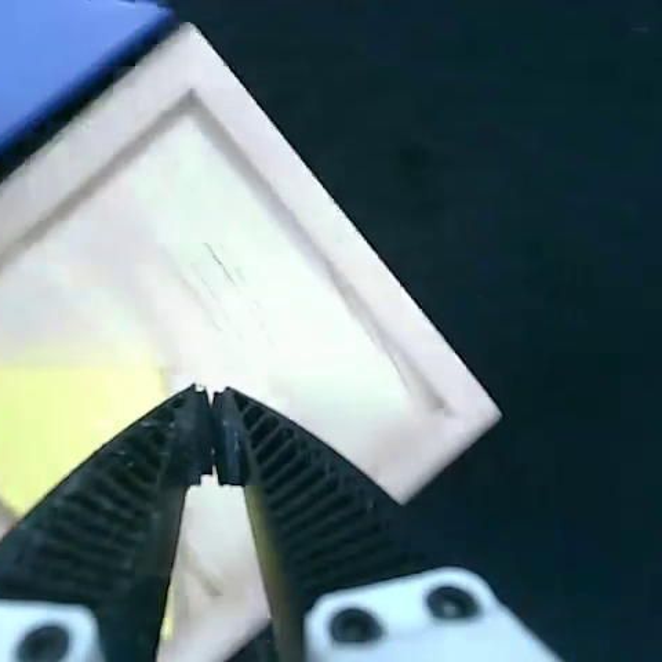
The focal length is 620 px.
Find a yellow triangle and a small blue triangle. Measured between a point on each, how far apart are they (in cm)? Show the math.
Yellow triangle: at (17, 426), depth ≈ 15.9 cm
Small blue triangle: at (21, 54), depth ≈ 14.6 cm
Difference in the image plane ≈ 8.9 cm
Depth difference = 15.9 − 14.6 = 1.3 cm
Total distance = √(difference in the image plane² + depth difference²) = √(8.9² + 1.3²) = 9.0 cm
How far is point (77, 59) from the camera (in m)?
0.148
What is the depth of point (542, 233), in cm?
17.7
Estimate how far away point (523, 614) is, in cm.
18.6
